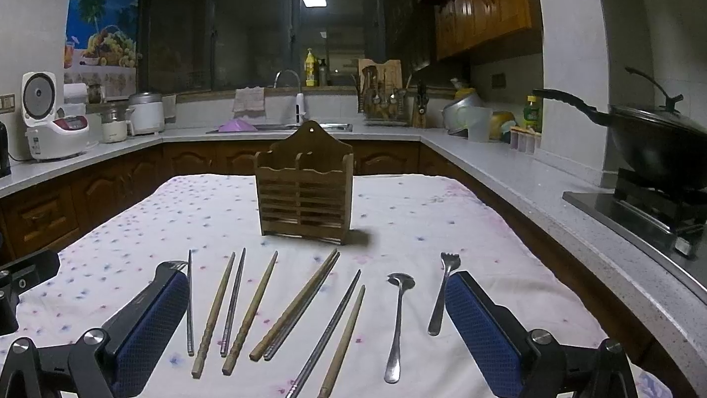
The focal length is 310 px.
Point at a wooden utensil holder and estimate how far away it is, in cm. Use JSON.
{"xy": [305, 176], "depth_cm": 45.9}
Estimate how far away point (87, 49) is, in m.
1.55
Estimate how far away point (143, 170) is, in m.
1.46
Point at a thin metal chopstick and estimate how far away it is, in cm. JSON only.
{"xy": [294, 392], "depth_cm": 20.6}
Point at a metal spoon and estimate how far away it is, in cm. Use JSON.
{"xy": [401, 280], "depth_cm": 36.0}
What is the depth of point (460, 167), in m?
0.86
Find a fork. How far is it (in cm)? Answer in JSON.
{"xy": [451, 262], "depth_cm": 39.1}
